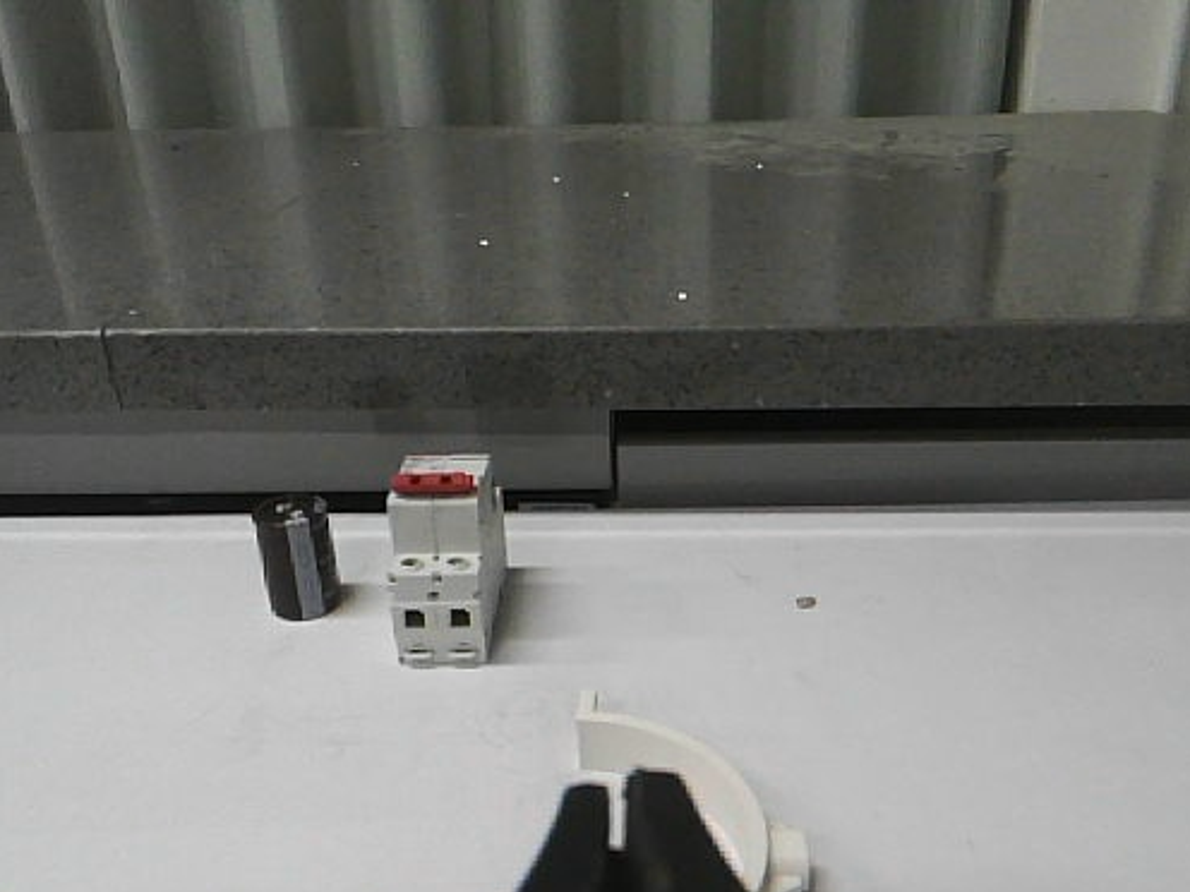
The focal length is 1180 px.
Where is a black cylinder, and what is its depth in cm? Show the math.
Location: (296, 540)
Edge pixels: (287, 495), (307, 620)
Apparent span = sqrt((307 - 287)^2 + (620 - 495)^2) = 127 px
Real span ≈ 5.3 cm
Distance from the camera = focal length * real span / apparent span = 1180 * 5.3 / 127 = 49.2 cm
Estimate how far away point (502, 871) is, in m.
0.367
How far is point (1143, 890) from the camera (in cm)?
35.2
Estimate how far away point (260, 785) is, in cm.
40.7
